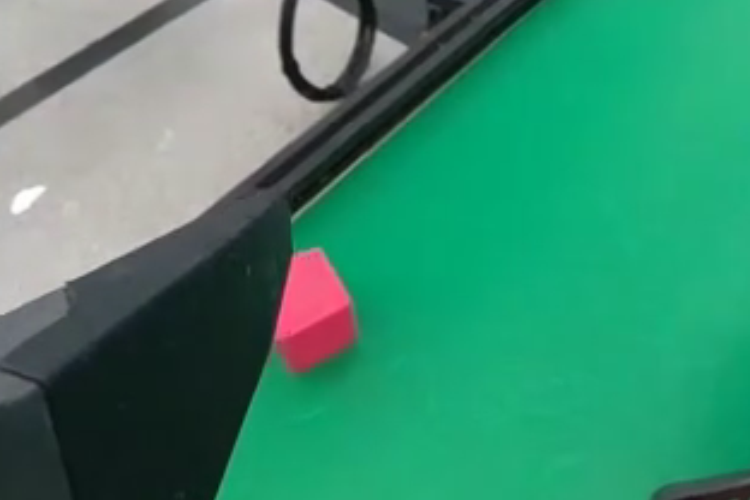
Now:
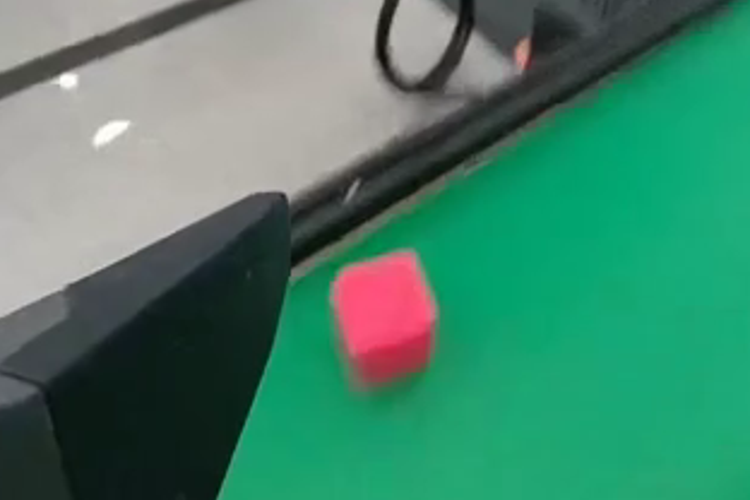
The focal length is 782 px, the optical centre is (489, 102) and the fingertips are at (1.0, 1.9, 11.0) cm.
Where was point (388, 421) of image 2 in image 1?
[322, 399]
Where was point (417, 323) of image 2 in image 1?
[332, 312]
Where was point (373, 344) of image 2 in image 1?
[294, 337]
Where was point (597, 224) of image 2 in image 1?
[497, 185]
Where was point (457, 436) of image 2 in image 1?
[391, 404]
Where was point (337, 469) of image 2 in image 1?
[281, 457]
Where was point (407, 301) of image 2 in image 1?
[319, 295]
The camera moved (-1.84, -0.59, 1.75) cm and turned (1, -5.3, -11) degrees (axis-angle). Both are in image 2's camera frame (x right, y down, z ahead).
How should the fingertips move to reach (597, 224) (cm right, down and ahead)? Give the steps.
In image 1: (497, 185)
Lens distortion: small
Corrected for the turn = (497, 185) rotated by (-1, 5.3, 11) degrees = (552, 206)
Disparity in x = 552 - 597 = -45 px
Pixels from centre = 552 - 489 = 63 px
Depth = (focal length × move right - pixels from centre × move ahead) / disparity = (782 × (-1.84) - 63 × 1.75) / (-45) = (-1438.88 - 110.25) / (-45) = -1549.13 / (-45) = 34.4 cm
Right of the camera = (x - centre x) × depth / focal length = (597 - 489) × 34.4 / 782 = 4.8 cm
Down from the camera = (y - centre y) × depth / focal length = (224 - 102) × 34.4 / 782 = 5.4 cm
Offset = (right, down, depth) - fingertips = (4.8, 5.4, 34.4) - (1.0, 1.9, 11.0) = (3.8, 3.5, 23.4) cm
Would closing now pinch that exact spot? no
